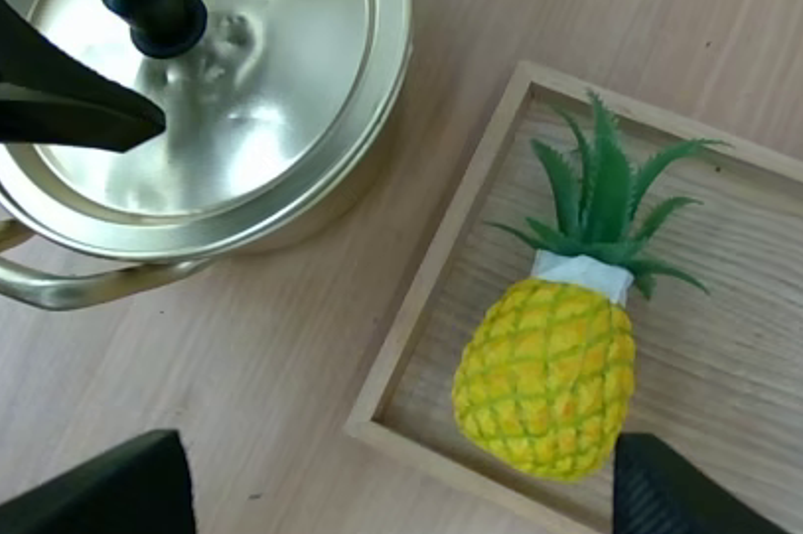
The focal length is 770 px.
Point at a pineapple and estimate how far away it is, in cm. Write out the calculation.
Position in the image: (543, 385)
Edge pixels: (522, 470), (632, 166)
Apparent size = sqrt((632 - 522)^2 + (470 - 166)^2) = 323 px
Physical size ≈ 10.2 cm
Distance = focal length * physical size / apparent size = 770 * 10.2 / 323 = 24.3 cm
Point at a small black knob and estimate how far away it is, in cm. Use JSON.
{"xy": [164, 16], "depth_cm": 25.0}
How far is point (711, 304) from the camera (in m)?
0.288
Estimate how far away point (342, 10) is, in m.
0.267
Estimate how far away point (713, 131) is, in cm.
28.8
